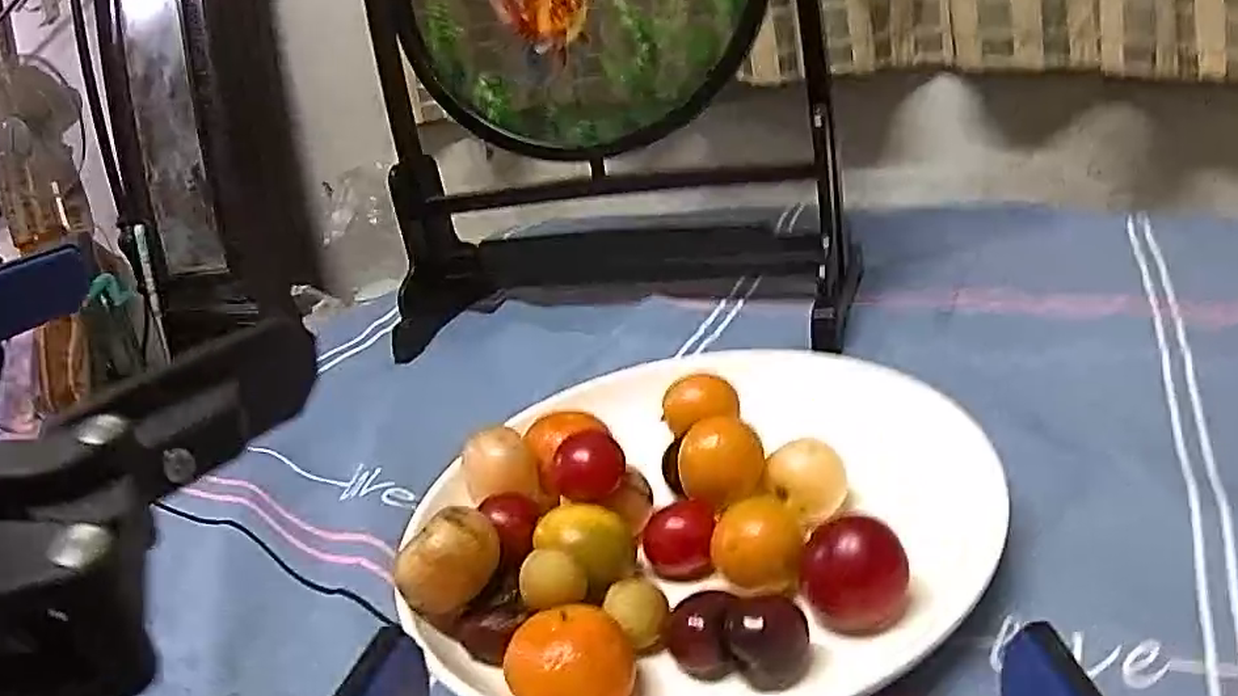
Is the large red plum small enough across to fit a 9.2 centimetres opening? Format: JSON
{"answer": true}
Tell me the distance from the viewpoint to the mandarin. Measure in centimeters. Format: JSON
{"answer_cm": 24.9}
